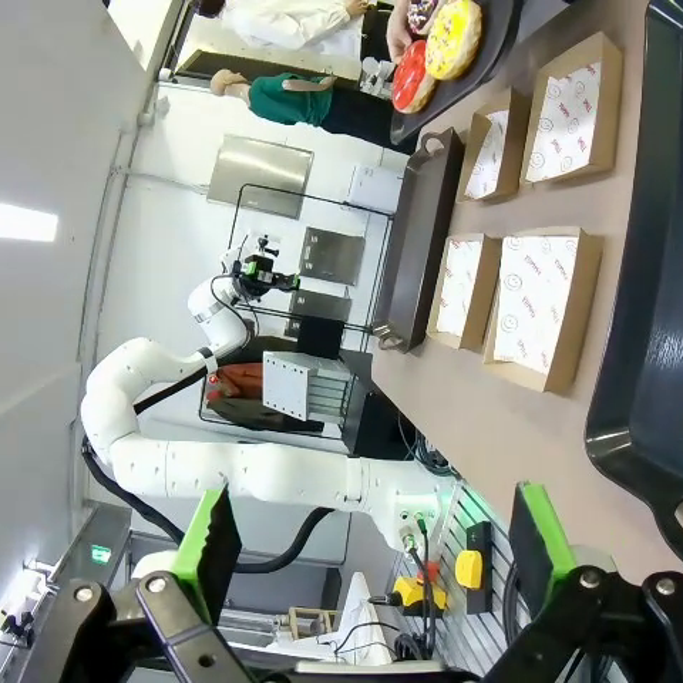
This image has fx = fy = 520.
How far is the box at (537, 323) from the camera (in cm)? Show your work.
True size ~ 15.1 cm
Edge pixels: (526, 385), (556, 227)
Size in pixels = sqrt((556 - 526)**2 + (385 - 227)**2) = 161 px
Distance from the camera = focal length * true size / size in pixels = 520 * 15.1 / 161 = 48.8 cm
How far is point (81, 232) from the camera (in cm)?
346.5
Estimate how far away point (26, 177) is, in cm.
243.0
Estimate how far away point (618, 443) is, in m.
0.33
